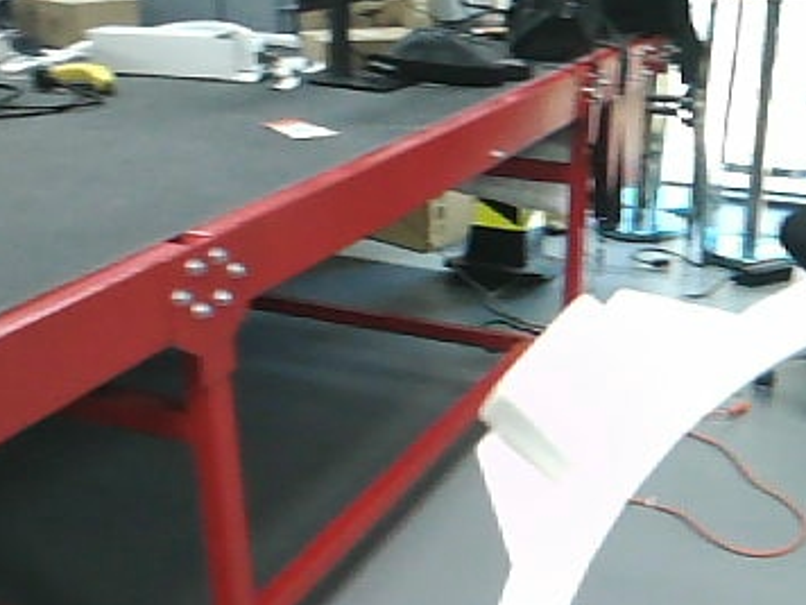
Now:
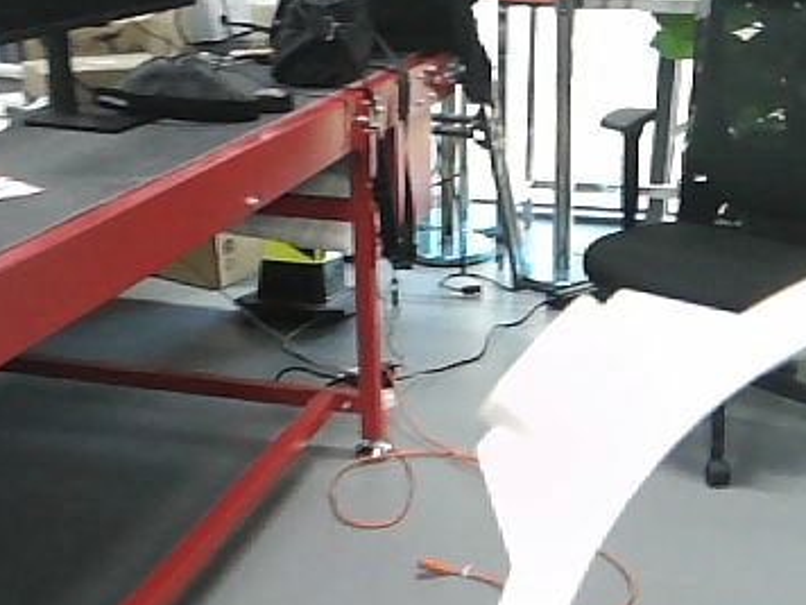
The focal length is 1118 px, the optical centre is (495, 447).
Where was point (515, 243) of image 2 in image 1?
[704, 223]
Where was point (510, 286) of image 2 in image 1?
[698, 262]
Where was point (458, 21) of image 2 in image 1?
[676, 5]
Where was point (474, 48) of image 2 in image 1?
[687, 32]
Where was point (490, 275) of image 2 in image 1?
[678, 251]
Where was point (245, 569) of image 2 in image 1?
[455, 484]
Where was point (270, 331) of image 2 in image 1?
[477, 288]
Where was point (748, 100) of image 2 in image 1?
out of view
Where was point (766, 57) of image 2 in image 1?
out of view
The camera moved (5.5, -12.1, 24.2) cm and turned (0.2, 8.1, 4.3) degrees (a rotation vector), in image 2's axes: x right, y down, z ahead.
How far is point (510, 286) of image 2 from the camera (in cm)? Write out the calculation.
In image 1: (698, 262)
Lens distortion: small
Corrected for the turn = (698, 262) rotated by (-0.2, -8.1, -4.3) degrees = (524, 260)
Disparity in y = 260 - 286 = -26 px
Pixels from centre = 260 - 447 = -187 px
Depth = (focal length * move down - pixels from centre * move ahead) / disparity = (1118 * (-12.1) - (-187) * 24.2) / (-26) = (-13527.8 - (-4525.4)) / (-26) = -9002.4 / (-26) = 346.2 cm
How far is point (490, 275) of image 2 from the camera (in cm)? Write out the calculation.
In image 1: (678, 251)
Lens distortion: small
Corrected for the turn = (678, 251) rotated by (-0.2, -8.1, -4.3) degrees = (504, 250)
Disparity in y = 250 - 275 = -25 px
Pixels from centre = 250 - 447 = -197 px
Depth = (focal length * move down - pixels from centre * move ahead) / disparity = (1118 * (-12.1) - (-197) * 24.2) / (-25) = (-13527.8 - (-4767.4)) / (-25) = -8760.4 / (-25) = 350.4 cm
